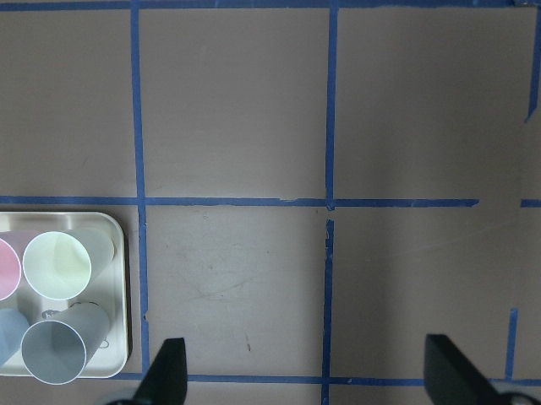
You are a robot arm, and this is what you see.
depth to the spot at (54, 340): 481 mm.
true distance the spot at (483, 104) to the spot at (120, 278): 506 mm.
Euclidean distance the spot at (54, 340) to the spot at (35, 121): 274 mm.
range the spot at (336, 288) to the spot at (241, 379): 178 mm.
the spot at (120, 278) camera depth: 511 mm.
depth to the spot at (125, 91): 486 mm.
